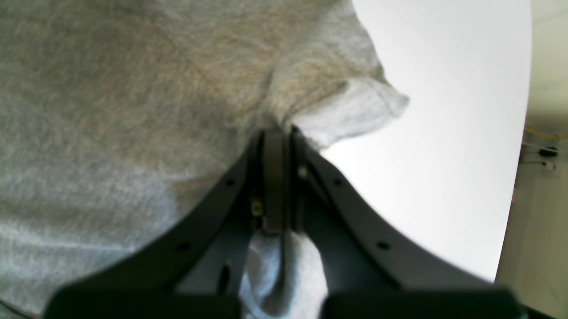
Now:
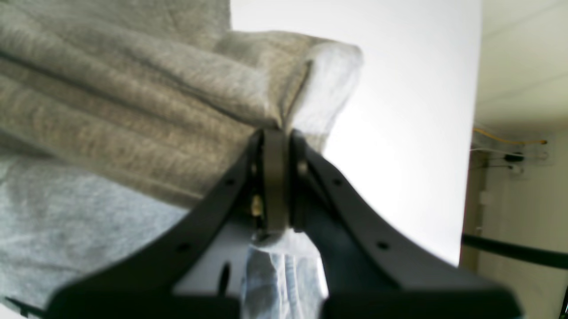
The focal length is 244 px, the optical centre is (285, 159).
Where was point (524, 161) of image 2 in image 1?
[557, 157]
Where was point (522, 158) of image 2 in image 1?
[556, 154]
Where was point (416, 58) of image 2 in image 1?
[443, 106]
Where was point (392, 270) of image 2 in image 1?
on the gripper
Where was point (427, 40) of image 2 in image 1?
[459, 81]
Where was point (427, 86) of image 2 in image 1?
[457, 141]
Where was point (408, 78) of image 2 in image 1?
[432, 134]
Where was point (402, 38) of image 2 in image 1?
[426, 82]
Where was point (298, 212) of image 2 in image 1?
on the gripper
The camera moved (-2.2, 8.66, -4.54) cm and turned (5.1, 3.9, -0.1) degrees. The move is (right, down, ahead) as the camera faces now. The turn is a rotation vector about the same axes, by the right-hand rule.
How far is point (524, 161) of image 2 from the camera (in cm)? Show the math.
Match in image 1: (557, 157)
Lens distortion: too large to triangulate
Depth: about 123.4 cm
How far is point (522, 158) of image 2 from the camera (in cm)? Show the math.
Match in image 1: (556, 154)
Lens distortion: too large to triangulate
Depth: about 124.5 cm
